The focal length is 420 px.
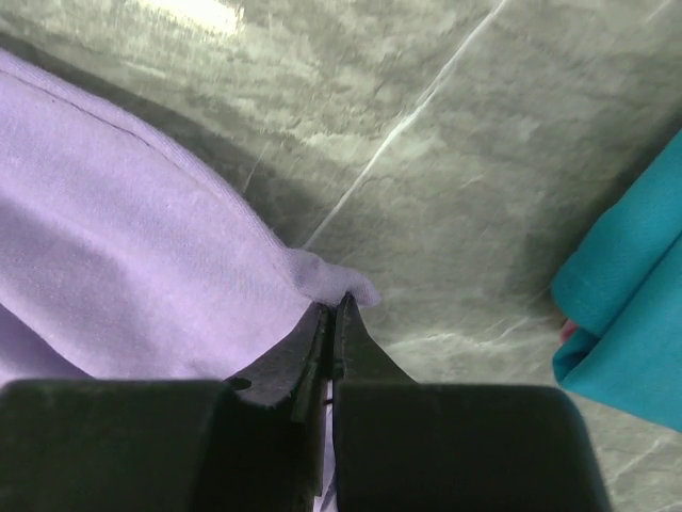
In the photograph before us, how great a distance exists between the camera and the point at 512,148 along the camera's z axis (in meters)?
0.150

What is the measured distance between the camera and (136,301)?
169 mm

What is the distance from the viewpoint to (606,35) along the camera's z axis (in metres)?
0.135

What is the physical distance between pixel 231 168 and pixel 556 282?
0.129 metres

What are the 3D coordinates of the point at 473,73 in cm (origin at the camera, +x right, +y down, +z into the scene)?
(4.1, -6.0, 13.8)

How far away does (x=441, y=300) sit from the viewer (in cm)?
17.7

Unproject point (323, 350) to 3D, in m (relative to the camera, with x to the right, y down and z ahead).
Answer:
(-0.006, 0.023, 0.098)

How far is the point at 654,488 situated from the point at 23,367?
0.339 meters

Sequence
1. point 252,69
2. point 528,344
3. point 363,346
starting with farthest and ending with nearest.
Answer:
point 528,344
point 252,69
point 363,346

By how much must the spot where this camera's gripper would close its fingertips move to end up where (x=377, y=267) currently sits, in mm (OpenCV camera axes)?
(17, -13, 19)

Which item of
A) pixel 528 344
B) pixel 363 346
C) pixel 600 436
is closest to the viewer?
pixel 363 346

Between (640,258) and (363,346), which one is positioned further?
(640,258)

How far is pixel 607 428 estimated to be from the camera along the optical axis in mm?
220

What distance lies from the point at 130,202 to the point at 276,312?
0.067 meters

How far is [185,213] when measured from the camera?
15.3 cm

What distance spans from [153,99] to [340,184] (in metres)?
0.068

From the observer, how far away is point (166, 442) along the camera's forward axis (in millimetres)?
31

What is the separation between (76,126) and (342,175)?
0.297ft

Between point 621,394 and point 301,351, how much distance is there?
13.2 cm

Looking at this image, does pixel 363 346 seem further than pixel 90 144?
No

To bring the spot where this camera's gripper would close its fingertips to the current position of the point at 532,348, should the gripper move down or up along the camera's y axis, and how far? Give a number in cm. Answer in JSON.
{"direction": "down", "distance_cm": 2.5}

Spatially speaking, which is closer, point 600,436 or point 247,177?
point 247,177

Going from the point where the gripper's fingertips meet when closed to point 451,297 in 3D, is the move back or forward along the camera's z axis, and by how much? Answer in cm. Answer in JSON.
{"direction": "forward", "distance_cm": 2.8}

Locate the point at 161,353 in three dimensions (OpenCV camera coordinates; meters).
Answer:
(-0.081, 0.043, 0.180)

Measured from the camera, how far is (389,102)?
14.1 cm

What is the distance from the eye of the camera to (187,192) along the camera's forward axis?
0.150m

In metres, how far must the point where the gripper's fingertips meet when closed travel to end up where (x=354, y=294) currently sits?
0.013
